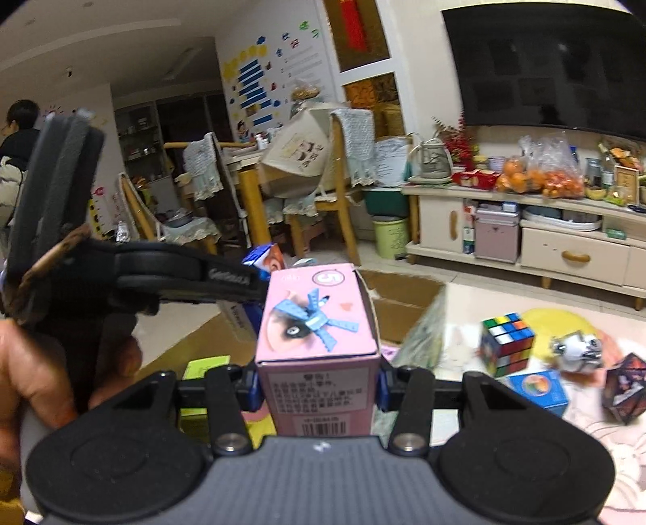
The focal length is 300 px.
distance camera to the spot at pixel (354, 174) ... 4.6 feet
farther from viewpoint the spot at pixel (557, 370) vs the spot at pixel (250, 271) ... the spot at pixel (557, 370)
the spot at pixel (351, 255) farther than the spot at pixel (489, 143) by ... 1.4 feet
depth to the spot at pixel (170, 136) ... 10.9 feet
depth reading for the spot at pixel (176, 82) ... 9.9 feet
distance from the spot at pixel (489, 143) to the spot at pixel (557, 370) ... 4.4 feet
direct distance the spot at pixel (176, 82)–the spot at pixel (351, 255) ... 11.8 feet
